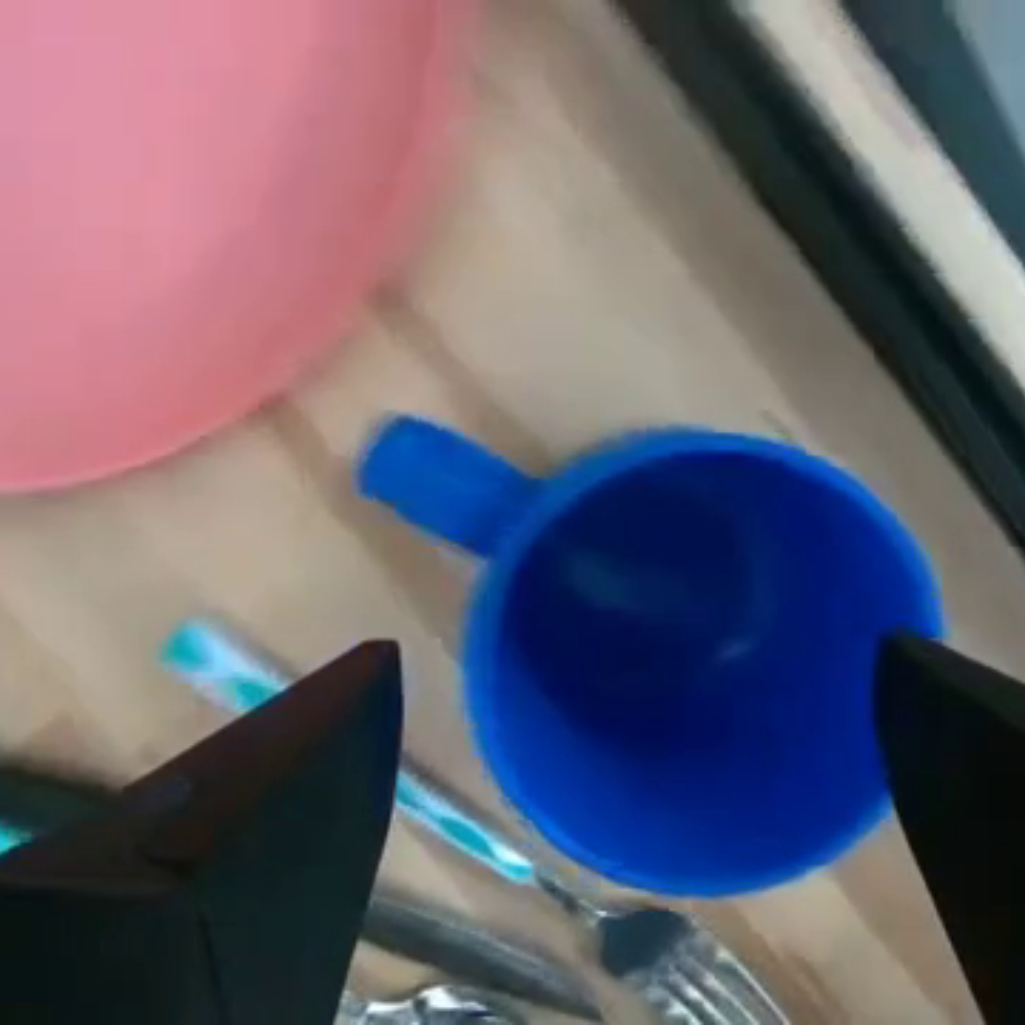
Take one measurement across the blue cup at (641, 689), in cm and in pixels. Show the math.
True size: about 8.3 cm
Endpoints: (634, 888), (652, 430)
Size in pixels = sqrt((652 - 634)^2 + (888 - 430)^2) = 458 px
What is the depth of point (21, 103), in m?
0.24
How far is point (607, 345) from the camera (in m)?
0.24
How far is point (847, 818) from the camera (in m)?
0.17
